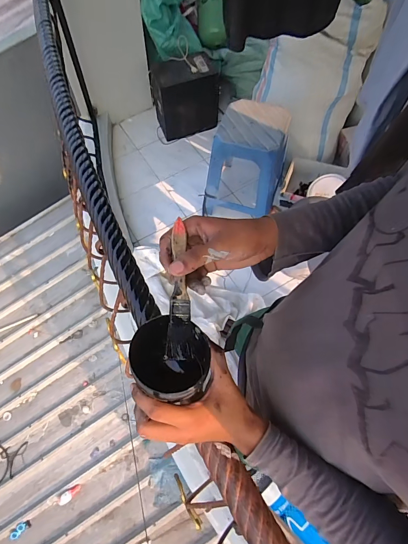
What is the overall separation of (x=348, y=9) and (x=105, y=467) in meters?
2.73

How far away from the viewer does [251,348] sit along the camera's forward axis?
568 mm

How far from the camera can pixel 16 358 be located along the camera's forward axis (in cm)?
240.7

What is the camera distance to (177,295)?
34.2cm

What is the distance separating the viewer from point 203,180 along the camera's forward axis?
74.28 inches

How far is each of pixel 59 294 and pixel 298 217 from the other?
8.414ft

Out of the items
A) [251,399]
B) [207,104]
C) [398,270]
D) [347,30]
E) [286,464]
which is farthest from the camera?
[207,104]

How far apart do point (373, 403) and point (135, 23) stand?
2068mm

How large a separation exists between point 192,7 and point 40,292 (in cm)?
226.1

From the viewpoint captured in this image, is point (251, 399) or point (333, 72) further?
point (333, 72)

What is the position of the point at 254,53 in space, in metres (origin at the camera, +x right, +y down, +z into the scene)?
(0.275, -1.247, 1.950)

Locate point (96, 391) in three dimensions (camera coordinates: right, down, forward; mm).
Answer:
(-811, 900, 2255)

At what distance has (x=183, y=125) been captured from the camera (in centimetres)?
195.5

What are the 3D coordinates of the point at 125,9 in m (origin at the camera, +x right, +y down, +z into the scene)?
(-0.398, -1.293, 1.644)

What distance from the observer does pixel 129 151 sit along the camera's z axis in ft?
6.43

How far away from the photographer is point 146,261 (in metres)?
1.41

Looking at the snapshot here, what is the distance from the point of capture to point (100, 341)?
2.38 metres

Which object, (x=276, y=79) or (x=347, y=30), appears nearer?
(x=347, y=30)

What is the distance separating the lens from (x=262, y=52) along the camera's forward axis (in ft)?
6.37

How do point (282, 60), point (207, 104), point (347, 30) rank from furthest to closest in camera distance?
point (207, 104), point (282, 60), point (347, 30)

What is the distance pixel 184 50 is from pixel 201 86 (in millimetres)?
285

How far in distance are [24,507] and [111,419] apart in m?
0.80

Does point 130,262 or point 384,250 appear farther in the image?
point 130,262
